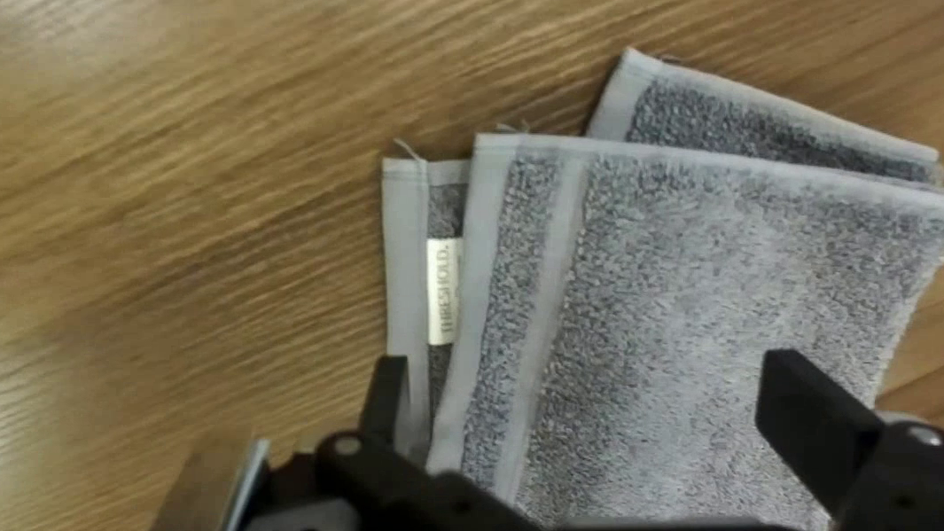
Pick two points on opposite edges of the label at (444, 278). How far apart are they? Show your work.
Physical span ≈ 4.3 cm
Edges: (444, 238), (444, 346)
Span in pixels = 346 − 238 = 108 px
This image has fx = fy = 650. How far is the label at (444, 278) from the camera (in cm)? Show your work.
Depth = focal length × physical span ÷ span in pixels = 650 × 4.3 ÷ 108 = 25.9 cm
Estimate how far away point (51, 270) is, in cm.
23.3
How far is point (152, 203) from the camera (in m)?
0.229
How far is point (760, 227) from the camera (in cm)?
25.4
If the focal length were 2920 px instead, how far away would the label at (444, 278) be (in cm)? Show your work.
Depth = focal length × physical span ÷ span in pixels = 2920 × 4.3 ÷ 108 = 116.3 cm
